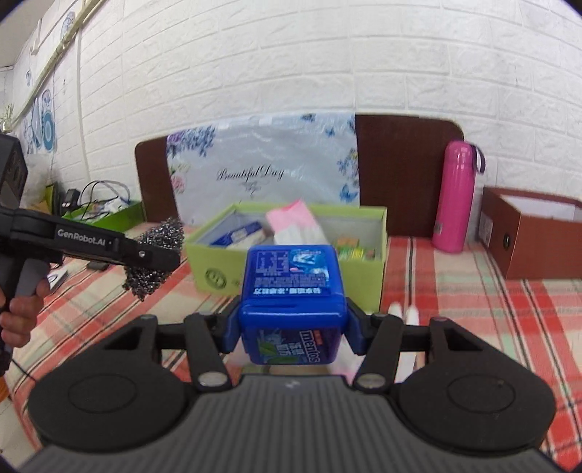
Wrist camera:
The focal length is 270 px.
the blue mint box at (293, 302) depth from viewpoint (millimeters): 120
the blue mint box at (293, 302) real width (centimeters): 4.9
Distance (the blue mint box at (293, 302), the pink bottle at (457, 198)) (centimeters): 40.9
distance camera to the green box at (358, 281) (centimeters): 30.3
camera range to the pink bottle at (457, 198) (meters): 0.400
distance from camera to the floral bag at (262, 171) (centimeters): 57.9
